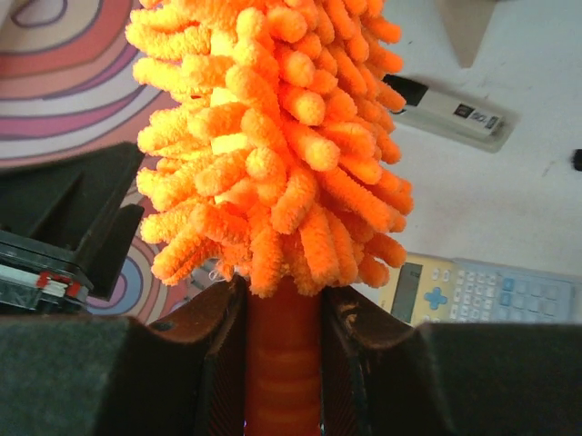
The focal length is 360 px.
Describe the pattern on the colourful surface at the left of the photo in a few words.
curved, concentric multicoloured stripes
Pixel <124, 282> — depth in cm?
52.4
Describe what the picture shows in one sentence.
A gripper holds a fluffy orange duster by its handle above a pale surface with a calculator, a black object and a patterned area with curved stripes.
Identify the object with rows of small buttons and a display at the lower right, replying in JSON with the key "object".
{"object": "calculator"}
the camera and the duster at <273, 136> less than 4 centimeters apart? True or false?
false
